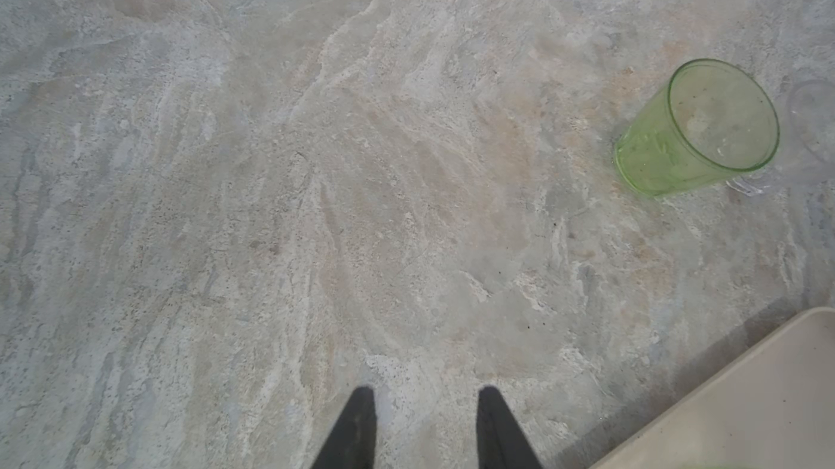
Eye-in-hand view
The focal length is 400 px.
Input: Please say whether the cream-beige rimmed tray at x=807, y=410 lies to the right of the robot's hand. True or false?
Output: true
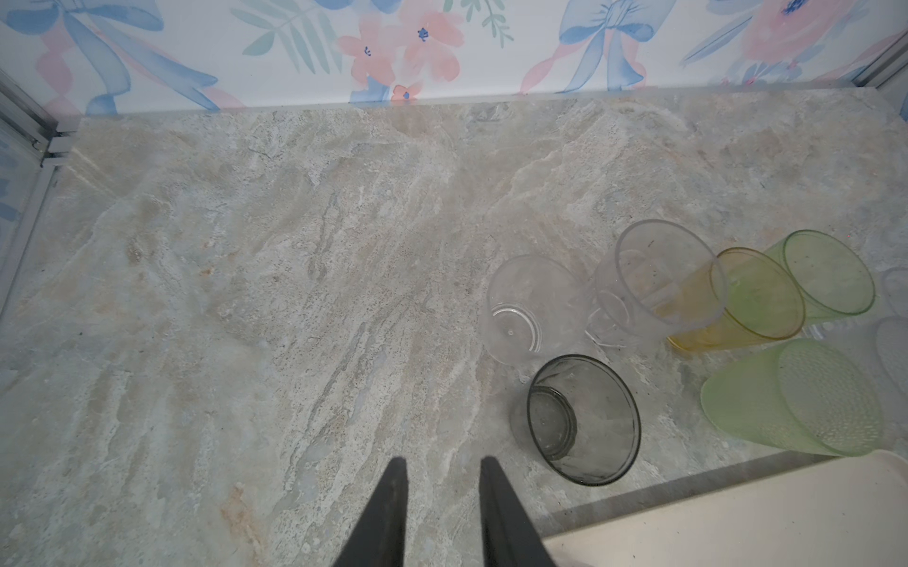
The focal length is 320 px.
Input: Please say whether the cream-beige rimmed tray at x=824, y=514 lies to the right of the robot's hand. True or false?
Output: true
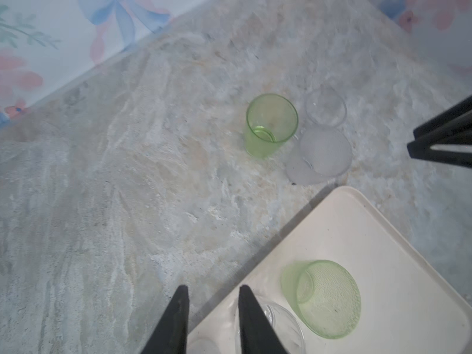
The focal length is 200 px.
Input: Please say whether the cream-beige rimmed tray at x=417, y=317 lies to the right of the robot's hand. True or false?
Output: true
